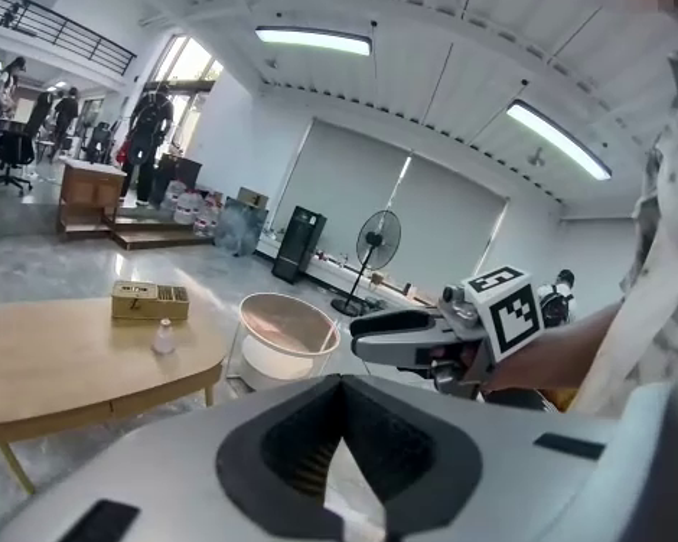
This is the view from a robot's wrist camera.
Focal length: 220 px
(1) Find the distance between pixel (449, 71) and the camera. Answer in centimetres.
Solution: 162.3 cm
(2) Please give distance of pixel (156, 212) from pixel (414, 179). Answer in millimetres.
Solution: 4310 mm
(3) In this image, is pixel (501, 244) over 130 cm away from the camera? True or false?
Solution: true
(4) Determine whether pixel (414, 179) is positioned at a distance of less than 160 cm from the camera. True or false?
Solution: false
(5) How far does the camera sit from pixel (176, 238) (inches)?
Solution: 105.6 in
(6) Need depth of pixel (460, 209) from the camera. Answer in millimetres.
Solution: 3374 mm
